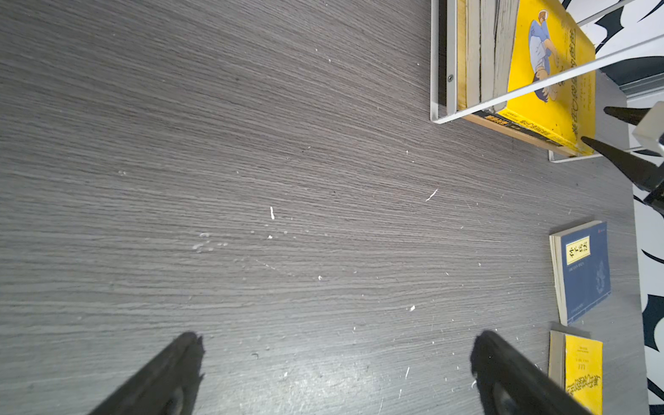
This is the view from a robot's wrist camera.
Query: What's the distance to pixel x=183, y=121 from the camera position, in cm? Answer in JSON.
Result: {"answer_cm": 20.2}
